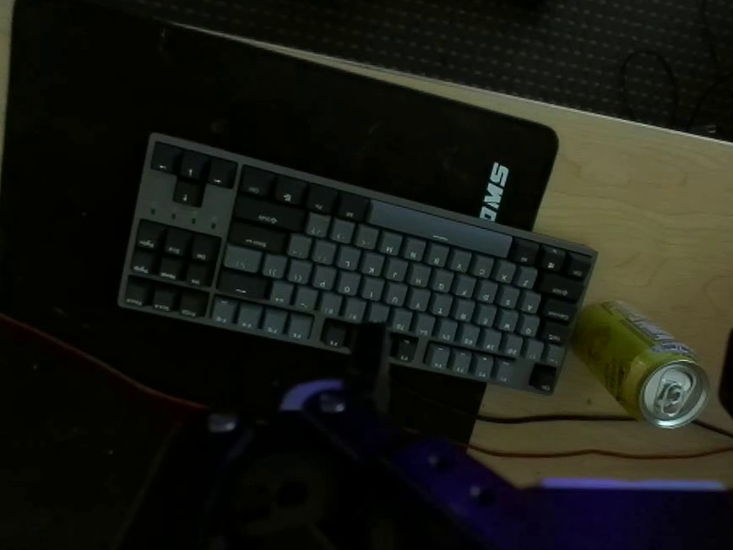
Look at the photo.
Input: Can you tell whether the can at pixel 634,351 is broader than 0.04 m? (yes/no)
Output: yes
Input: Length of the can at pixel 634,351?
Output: 0.126 m
